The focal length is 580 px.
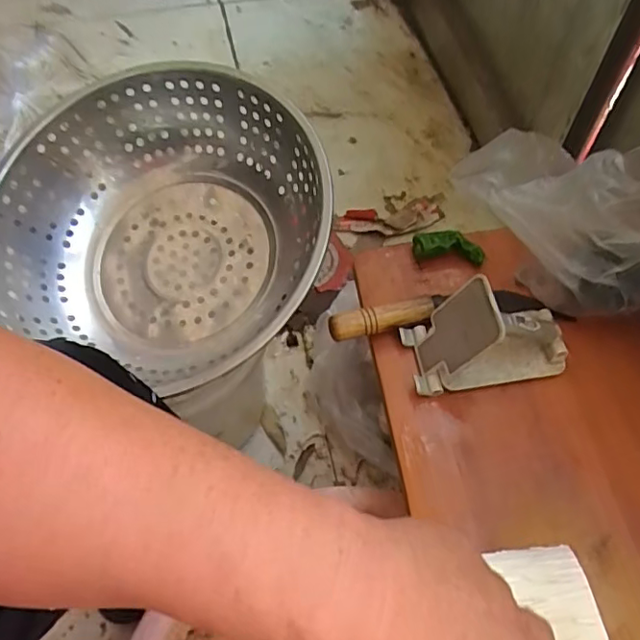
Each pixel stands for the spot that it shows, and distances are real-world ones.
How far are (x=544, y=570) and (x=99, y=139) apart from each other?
554mm

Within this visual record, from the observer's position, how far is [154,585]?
0.183 meters

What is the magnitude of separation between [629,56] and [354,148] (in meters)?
0.483

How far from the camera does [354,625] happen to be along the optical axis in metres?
0.185

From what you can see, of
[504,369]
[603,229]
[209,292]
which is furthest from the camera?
[209,292]

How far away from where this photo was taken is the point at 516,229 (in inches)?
18.59

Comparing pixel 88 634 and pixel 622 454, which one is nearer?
pixel 622 454

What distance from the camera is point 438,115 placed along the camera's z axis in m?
1.113

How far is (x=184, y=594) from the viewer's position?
0.183 m

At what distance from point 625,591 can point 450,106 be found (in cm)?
93.6

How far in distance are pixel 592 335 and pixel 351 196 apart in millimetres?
651

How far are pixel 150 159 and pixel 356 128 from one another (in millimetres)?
513

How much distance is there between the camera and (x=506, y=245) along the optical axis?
570 mm

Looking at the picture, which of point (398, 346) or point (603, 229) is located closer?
point (603, 229)

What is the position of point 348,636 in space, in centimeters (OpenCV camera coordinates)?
(0.9, 10.1, 18.4)

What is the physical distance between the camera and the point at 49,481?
18.6 centimetres

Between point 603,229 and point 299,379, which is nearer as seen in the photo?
point 603,229

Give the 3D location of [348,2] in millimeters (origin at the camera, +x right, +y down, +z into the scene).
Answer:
(65, -732, 1329)

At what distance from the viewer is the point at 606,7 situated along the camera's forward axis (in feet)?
2.104

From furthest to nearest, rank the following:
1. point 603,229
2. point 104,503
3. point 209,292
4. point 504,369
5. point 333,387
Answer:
point 333,387 > point 209,292 > point 504,369 > point 603,229 > point 104,503

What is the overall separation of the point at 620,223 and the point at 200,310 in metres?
0.389

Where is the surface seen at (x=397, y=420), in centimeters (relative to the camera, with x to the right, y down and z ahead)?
(6.7, 8.7, 50.0)

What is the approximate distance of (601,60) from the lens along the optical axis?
0.677 meters
